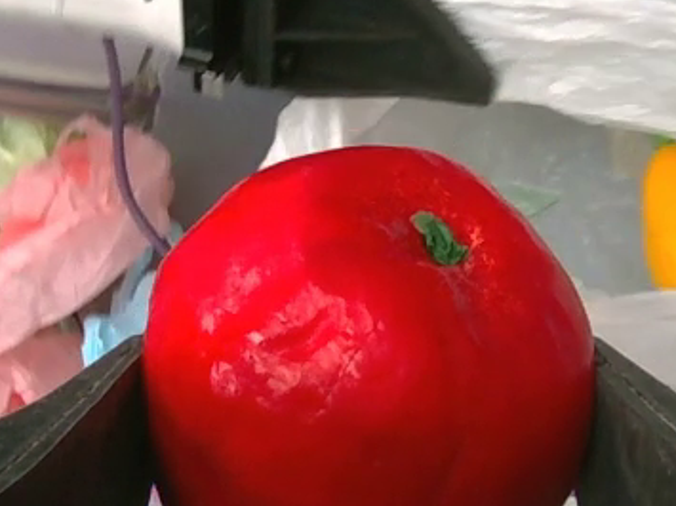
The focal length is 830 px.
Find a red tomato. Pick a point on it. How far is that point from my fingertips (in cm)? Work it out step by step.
Where the fingertips would meet: at (367, 352), depth ≈ 14.9 cm
Red tomato: at (370, 381), depth ≈ 10.7 cm
Ahead = object depth − fingertip depth = 10.7 − 14.9 = -4.2 cm
Right of the fingertips ≈ 0.1 cm
Down from the fingertips ≈ -0.1 cm
Distance = √(ahead² + right² + down²) = √((-4.2)² + 0.1² + (-0.1)²) = 4.2 cm
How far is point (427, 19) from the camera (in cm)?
26.7
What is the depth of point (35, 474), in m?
0.089
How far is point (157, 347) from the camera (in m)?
0.121
